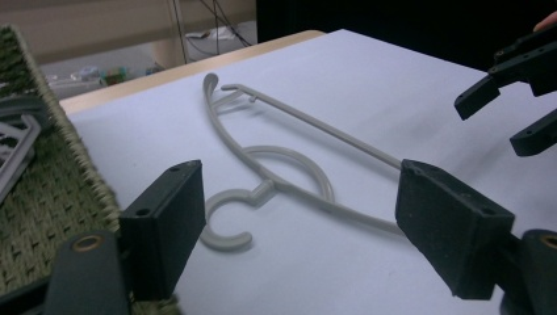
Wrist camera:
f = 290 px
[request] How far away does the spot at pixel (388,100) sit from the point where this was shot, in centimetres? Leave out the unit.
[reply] 42.8
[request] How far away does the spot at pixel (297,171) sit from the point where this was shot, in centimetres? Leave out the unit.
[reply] 30.5
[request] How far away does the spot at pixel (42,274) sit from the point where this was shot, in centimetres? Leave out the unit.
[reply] 20.6
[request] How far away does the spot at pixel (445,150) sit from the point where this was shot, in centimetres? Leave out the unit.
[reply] 33.9
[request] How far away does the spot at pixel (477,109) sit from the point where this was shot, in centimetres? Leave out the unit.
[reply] 27.4
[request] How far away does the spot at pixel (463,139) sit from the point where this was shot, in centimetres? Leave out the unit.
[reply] 35.6
